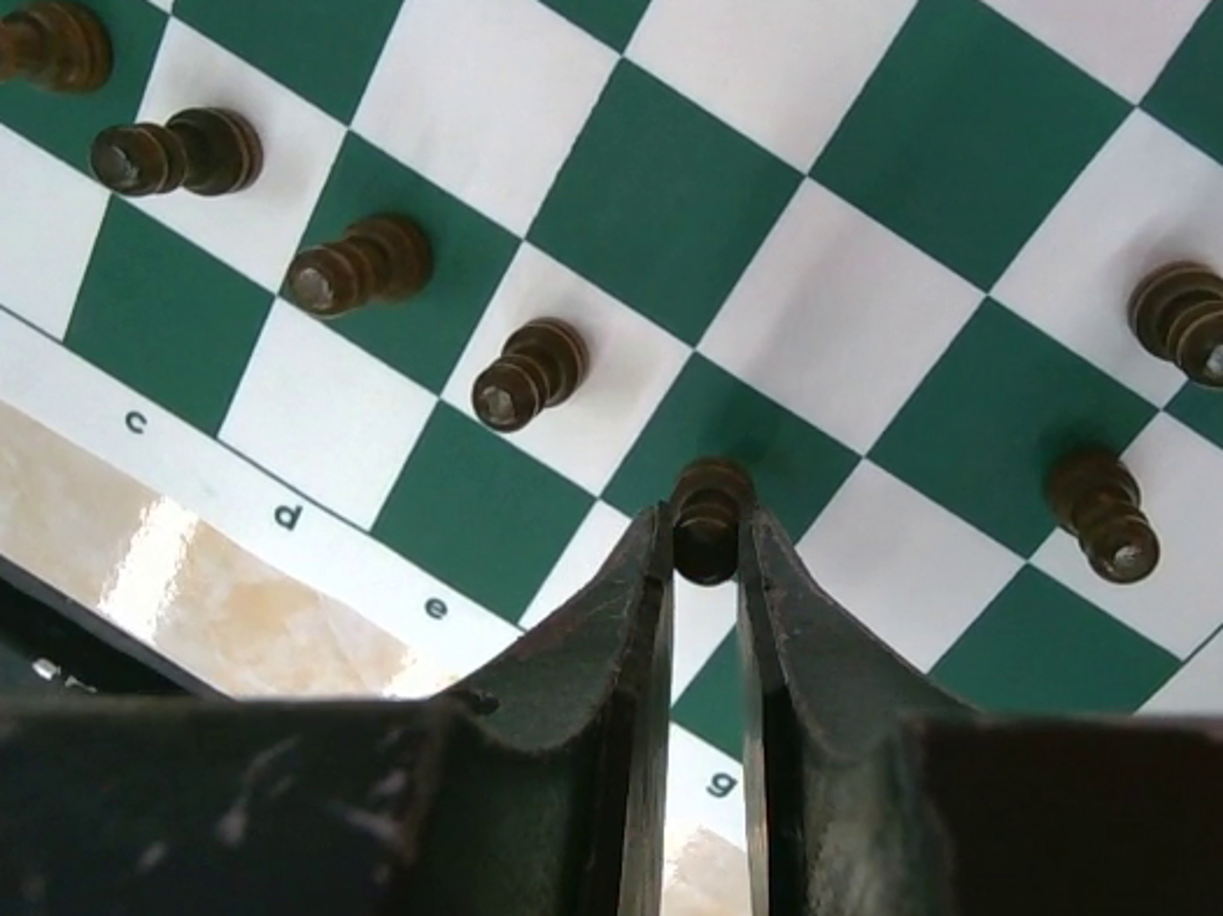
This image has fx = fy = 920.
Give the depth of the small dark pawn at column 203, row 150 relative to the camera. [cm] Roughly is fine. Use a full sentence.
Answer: The distance between the lens and the small dark pawn at column 203, row 150 is 16 cm.
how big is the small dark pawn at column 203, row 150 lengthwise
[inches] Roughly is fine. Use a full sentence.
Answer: The estimate for the length of the small dark pawn at column 203, row 150 is 1 in.
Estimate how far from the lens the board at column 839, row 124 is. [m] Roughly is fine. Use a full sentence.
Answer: The estimated depth of the board at column 839, row 124 from the camera is 0.15 m.
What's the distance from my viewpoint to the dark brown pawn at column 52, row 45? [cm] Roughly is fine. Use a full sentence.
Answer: In camera coordinates, the dark brown pawn at column 52, row 45 has a depth of 15 cm.
